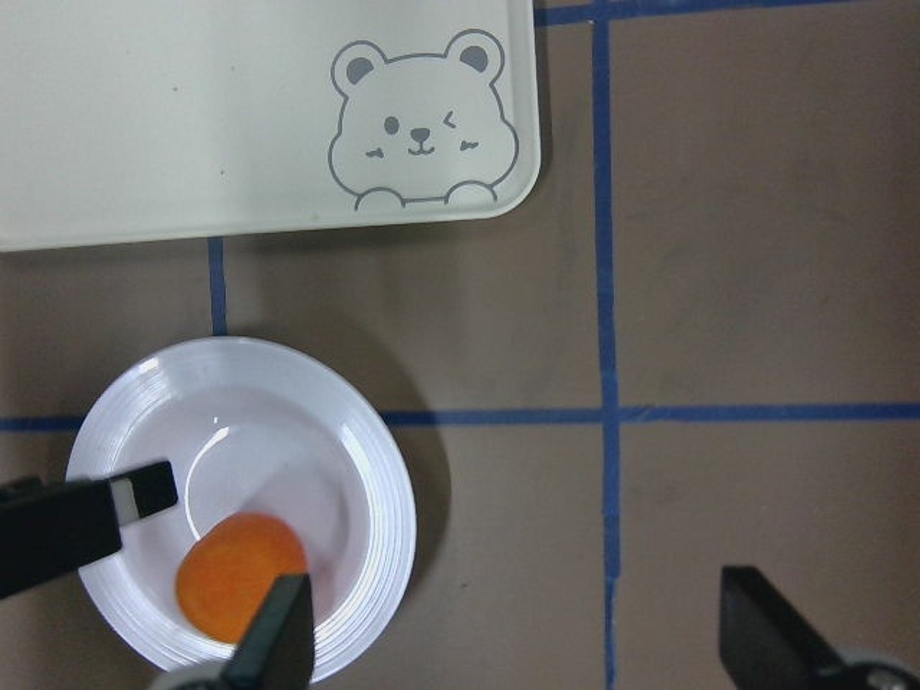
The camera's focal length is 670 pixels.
Would nudging the camera leftward bring the orange at (224, 578) closer to the middle of the view?
yes

Suppose the picture were reflected as in a mirror. Where would the gripper sit relative to the orange at (224, 578), left or right?
left

